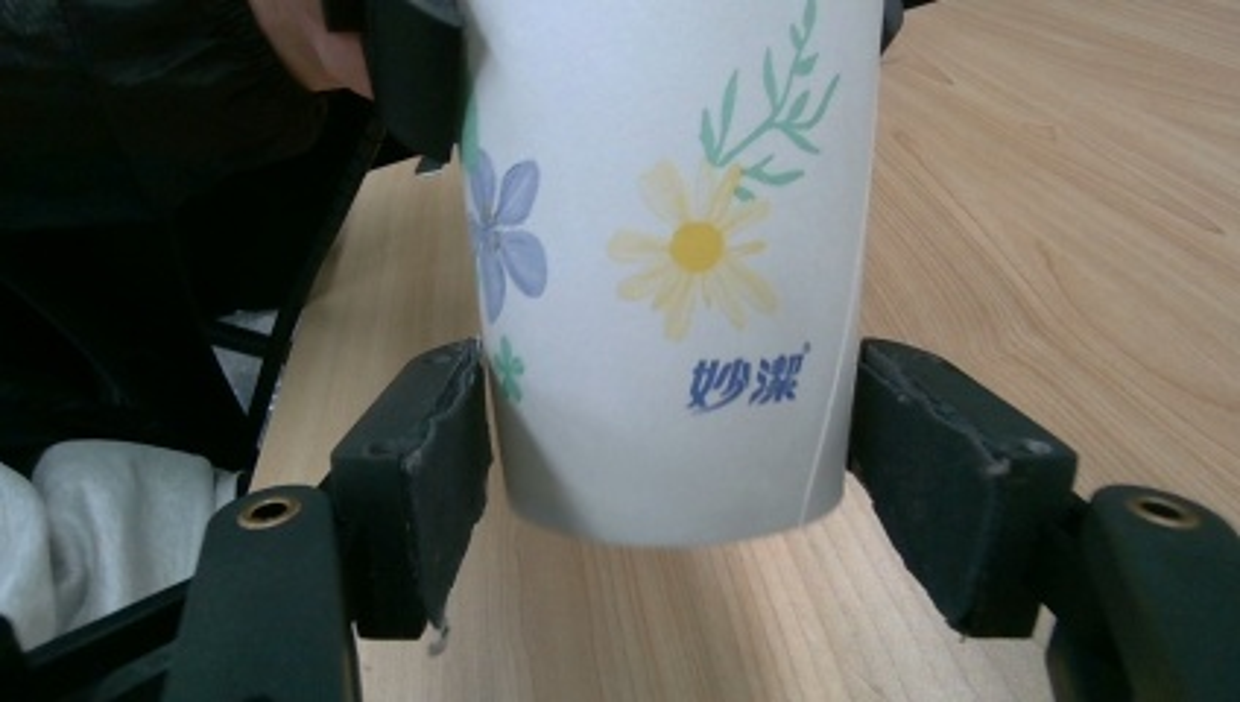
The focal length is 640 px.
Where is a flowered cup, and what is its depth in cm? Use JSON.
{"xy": [668, 124], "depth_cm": 6.7}
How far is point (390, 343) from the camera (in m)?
0.32
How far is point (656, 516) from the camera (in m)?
0.08
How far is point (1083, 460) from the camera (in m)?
0.20
